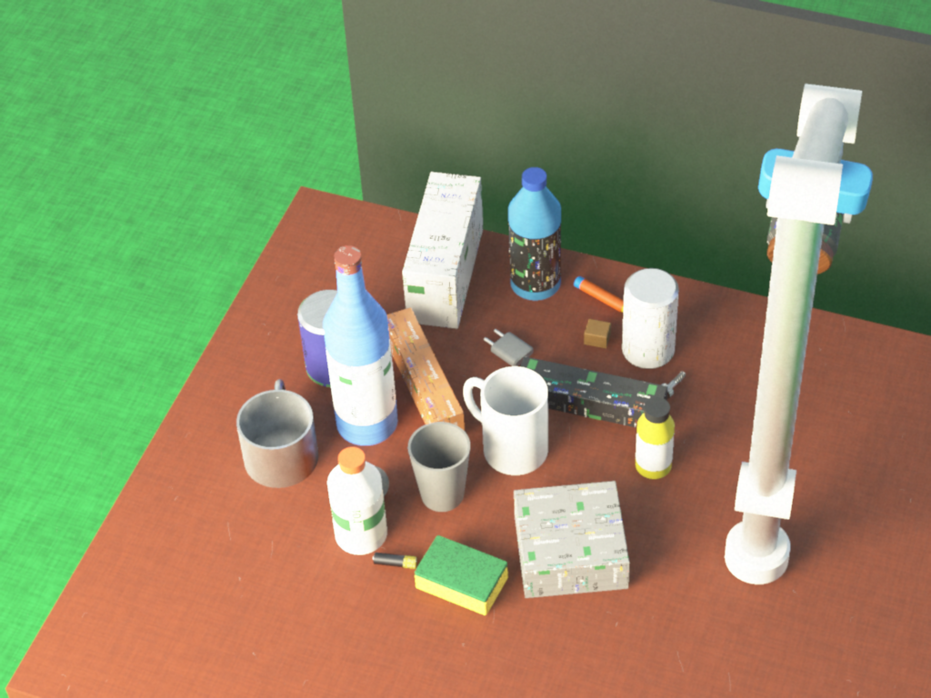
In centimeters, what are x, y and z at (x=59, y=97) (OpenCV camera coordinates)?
(-80.6, -49.9, 391.6)

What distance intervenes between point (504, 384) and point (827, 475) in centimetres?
40.5

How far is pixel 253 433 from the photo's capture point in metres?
2.425

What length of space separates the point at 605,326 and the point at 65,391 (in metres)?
1.263

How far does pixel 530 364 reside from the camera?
2.456 m

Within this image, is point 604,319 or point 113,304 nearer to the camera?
point 604,319

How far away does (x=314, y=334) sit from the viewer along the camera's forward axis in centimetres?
241.3

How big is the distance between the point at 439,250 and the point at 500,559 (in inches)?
17.34

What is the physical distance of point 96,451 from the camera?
333.1 centimetres

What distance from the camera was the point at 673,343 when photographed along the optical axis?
97.52 inches

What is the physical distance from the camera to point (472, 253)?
2.593m

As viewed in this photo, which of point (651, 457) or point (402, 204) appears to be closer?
point (651, 457)

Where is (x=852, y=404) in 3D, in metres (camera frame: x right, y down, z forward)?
(0.479, 0.069, 2.443)

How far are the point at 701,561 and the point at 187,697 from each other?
610 millimetres

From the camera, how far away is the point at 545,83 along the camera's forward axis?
2715 mm

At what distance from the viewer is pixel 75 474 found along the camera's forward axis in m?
3.300
